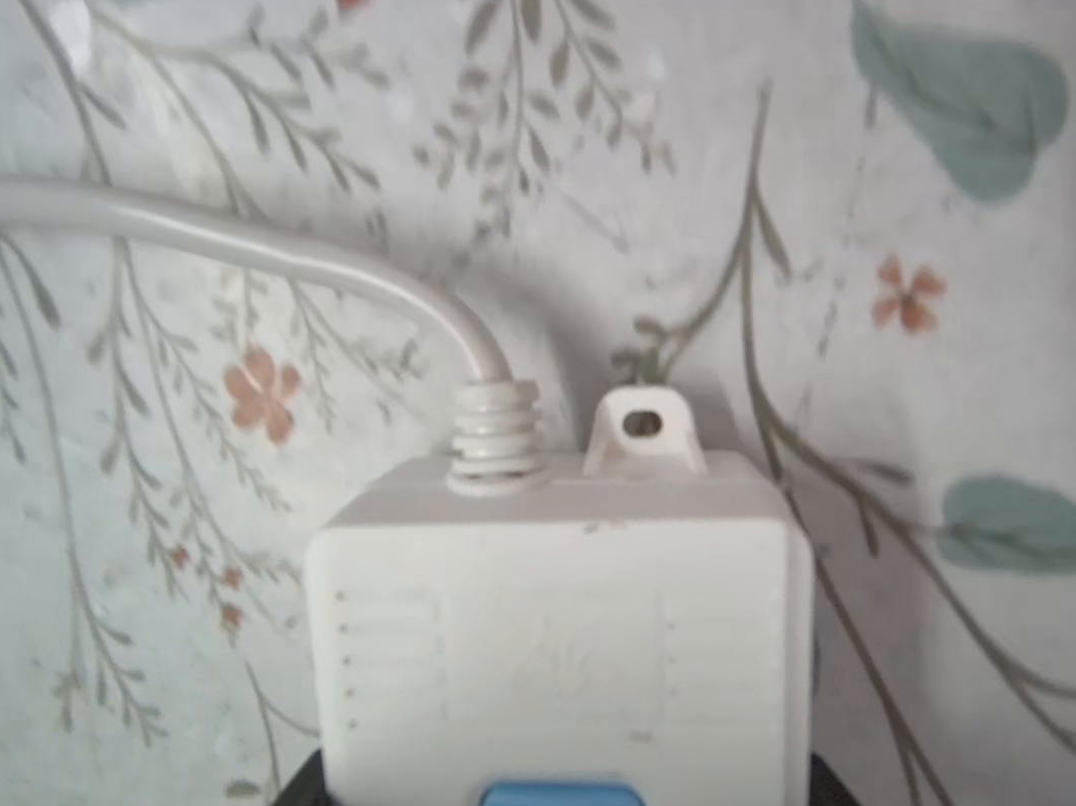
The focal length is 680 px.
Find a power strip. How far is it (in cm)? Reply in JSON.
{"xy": [565, 638], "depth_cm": 6.8}
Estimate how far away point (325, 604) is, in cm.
6.9
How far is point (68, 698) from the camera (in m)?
0.13
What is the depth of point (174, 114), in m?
0.11
